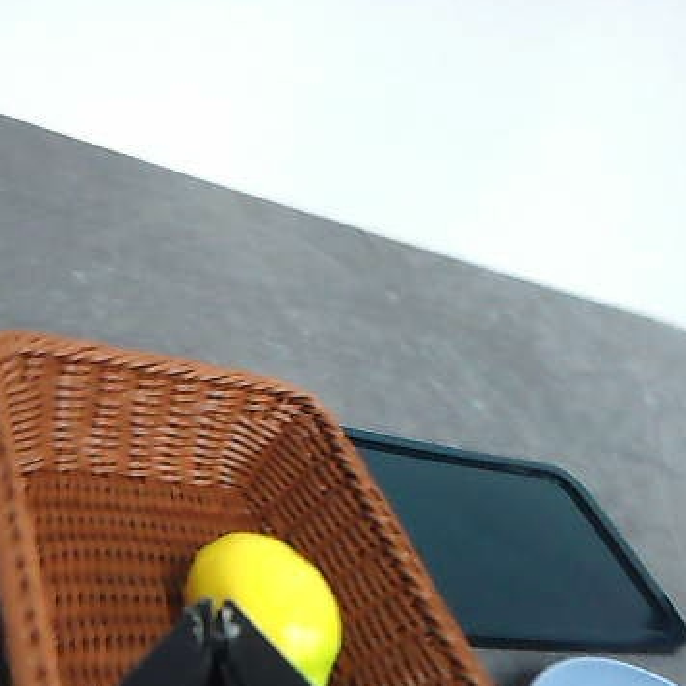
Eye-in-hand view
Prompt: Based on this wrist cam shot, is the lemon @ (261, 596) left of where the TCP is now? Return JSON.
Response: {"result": false}

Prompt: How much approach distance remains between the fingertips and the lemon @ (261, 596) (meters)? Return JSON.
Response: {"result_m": 0.180}

